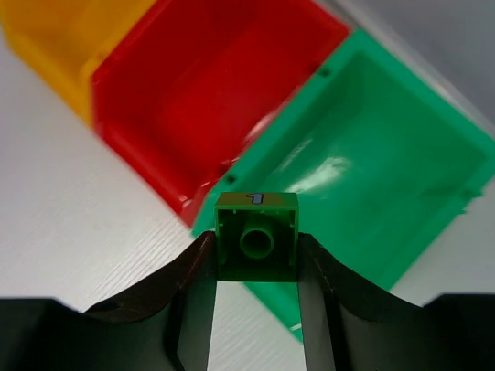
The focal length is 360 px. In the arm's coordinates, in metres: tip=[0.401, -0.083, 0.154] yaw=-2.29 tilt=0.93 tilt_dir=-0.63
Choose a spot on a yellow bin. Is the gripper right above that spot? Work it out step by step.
Yellow bin: pixel (63, 20)
Spot straight below the gripper: (256, 240)
Error right in the image ≈ -0.200 m
Error up in the image ≈ 0.194 m
Image right, in the arm's axes = (cos(yaw), sin(yaw)) = (cos(-2.29), sin(-2.29)) = (-0.659, -0.752)
Image up, in the arm's axes = (-sin(yaw), cos(yaw)) = (0.752, -0.659)
Move = error right * image right + error up * image up = -0.200 * (-0.659, -0.752) + 0.194 * (0.752, -0.659) = (0.278, 0.023) m
New position = tip + move = (0.401, -0.083) + (0.278, 0.023) = (0.679, -0.060) m
Length of the move = sqrt(0.278^2 + 0.023^2) = 0.279 m
Lined up (within 0.02 m)? 0.279 >= 0.02, so no
